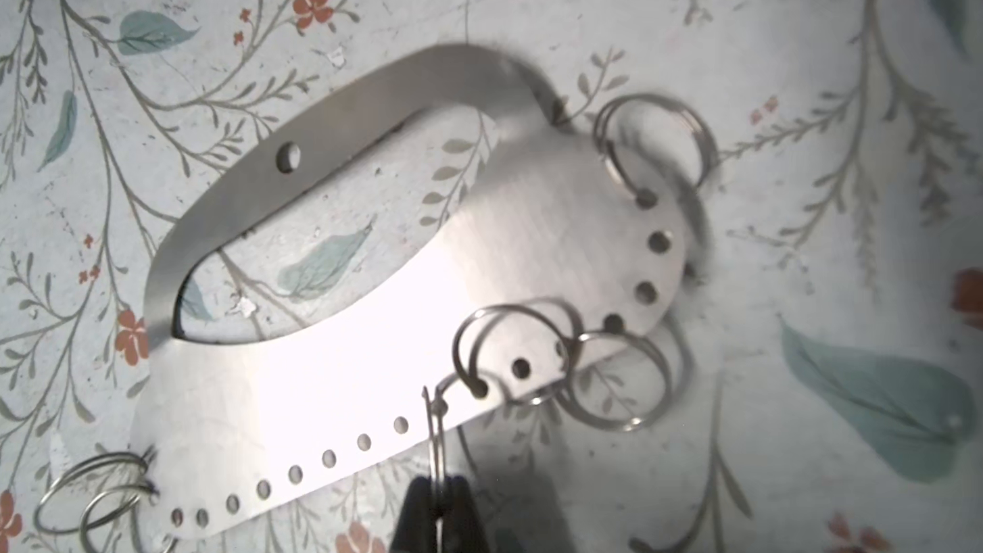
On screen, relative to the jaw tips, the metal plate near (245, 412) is higher.
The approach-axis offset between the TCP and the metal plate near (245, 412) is 29 millimetres.
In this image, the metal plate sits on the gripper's left.
